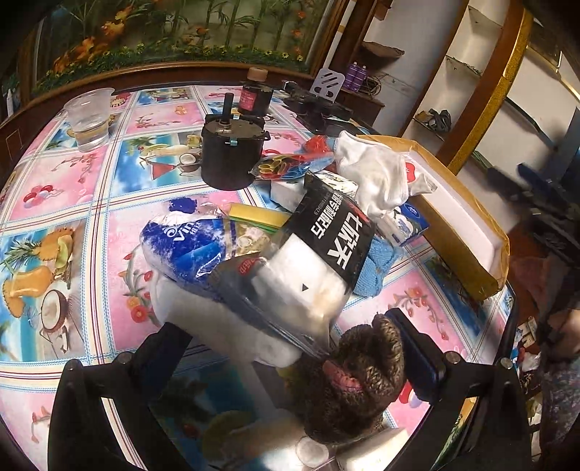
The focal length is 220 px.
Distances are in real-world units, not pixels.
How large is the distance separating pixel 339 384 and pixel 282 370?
0.055 meters

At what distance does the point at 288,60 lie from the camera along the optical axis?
105.0cm

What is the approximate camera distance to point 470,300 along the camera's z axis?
219 mm

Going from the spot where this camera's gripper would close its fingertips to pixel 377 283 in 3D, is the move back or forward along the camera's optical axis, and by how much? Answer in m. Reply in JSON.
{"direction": "forward", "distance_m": 0.022}

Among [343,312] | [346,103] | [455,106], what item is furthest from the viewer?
[346,103]

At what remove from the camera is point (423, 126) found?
3.650 feet

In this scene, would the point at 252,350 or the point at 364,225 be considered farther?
the point at 364,225

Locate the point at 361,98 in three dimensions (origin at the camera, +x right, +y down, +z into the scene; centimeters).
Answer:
(52.1, -103.4, 128.1)

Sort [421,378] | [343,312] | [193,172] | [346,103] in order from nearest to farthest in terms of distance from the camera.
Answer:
[421,378] → [343,312] → [193,172] → [346,103]

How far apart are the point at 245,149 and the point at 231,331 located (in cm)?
14.6

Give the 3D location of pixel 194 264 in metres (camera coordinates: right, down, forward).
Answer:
(-0.051, 0.011, 0.113)

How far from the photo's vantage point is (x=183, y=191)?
0.636 ft

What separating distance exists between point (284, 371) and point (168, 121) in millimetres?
370

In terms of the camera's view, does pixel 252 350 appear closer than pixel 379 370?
No

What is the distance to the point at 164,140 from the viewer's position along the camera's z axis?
242 mm

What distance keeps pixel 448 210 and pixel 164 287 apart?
434 mm

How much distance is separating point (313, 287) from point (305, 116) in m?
0.407

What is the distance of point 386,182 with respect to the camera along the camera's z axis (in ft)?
0.608

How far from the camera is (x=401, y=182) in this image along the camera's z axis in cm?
18.1

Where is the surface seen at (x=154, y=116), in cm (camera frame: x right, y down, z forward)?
(-22.8, -21.8, 28.3)

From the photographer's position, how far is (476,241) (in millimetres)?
304

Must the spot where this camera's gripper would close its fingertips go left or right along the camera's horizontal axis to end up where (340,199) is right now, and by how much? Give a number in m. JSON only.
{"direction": "right", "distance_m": 0.034}

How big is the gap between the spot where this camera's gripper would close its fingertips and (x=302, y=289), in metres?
0.034

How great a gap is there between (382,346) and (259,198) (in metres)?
0.176

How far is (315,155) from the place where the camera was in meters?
0.202

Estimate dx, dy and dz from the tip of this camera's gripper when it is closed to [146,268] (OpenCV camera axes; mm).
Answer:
(-103, -17, 7)

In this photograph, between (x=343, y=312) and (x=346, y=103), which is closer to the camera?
(x=343, y=312)
